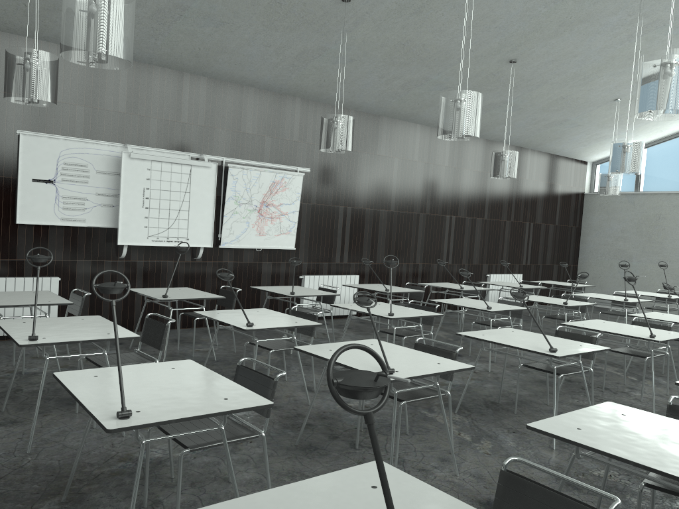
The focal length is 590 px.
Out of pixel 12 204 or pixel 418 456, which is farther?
pixel 12 204

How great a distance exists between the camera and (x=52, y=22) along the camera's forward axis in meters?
6.10

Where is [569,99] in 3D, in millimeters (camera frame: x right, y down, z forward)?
(3797, -2559, 9717)

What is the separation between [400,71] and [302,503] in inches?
285

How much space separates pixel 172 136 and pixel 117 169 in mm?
832

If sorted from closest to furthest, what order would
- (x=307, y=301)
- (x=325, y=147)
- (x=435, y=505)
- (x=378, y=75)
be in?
(x=435, y=505)
(x=325, y=147)
(x=378, y=75)
(x=307, y=301)

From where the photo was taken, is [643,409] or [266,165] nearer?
[643,409]

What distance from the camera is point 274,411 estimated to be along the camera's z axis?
4496 mm

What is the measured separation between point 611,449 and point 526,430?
7.45ft

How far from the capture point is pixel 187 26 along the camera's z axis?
6460 millimetres

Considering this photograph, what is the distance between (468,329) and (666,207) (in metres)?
5.99

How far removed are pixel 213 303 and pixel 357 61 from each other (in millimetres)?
3699

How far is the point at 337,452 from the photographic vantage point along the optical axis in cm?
376

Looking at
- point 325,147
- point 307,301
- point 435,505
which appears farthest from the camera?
point 307,301

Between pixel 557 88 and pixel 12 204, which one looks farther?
pixel 557 88

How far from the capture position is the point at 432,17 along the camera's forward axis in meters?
6.88

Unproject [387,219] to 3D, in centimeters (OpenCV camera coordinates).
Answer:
(79, -57, 966)

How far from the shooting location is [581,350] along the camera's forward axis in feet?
13.7

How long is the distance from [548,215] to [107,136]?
9.18 meters

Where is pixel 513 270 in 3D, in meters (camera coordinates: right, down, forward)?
(3.53, 0.32, 11.94)

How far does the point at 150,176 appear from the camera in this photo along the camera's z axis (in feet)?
22.8

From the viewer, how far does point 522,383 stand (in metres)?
5.78

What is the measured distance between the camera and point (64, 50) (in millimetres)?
3041
